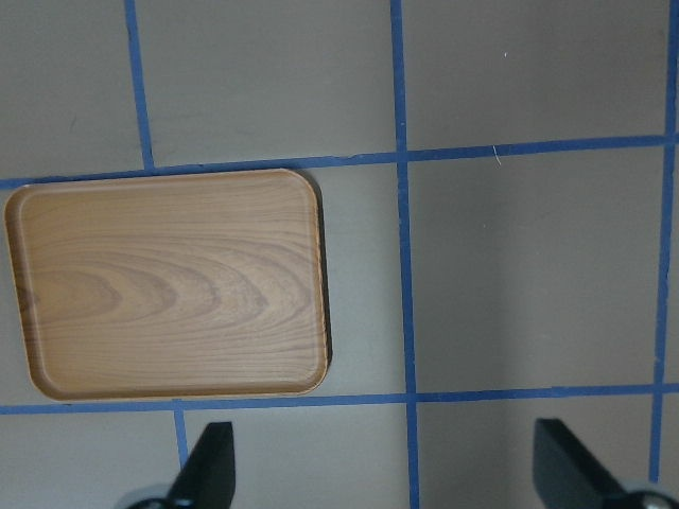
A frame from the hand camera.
real distance point [94, 119] to point [416, 28]:
31.4cm
camera range to point [324, 46]:
44.7cm
point [645, 178] depth (from camera):
45.0cm
depth of point [659, 470]:
49.4cm
